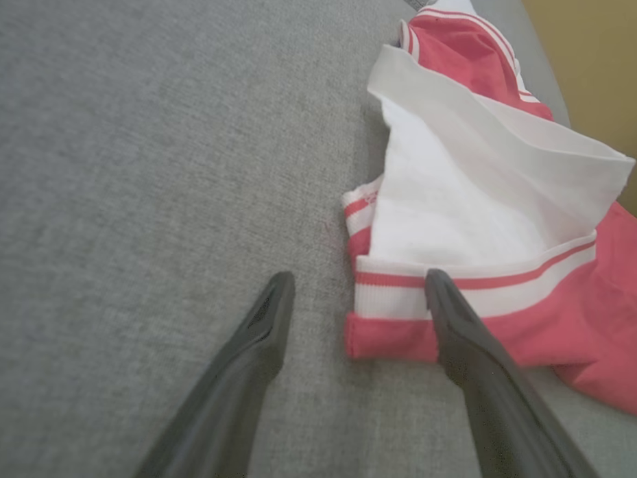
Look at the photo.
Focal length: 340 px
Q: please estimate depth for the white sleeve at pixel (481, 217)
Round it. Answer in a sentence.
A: The white sleeve at pixel (481, 217) appears at a camera distance of 13 cm.
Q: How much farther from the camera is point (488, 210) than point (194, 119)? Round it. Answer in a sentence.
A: The depth of point (488, 210) exceeds that of point (194, 119) by 3 cm.
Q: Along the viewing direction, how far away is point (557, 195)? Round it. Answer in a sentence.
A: Seen from the camera, point (557, 195) lies at a depth of 14 cm.
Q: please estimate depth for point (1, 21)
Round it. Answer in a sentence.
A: The z-distance from the camera to point (1, 21) is 9 cm.
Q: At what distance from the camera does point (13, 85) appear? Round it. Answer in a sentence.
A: Relative to the camera, point (13, 85) sits at a depth of 9 cm.
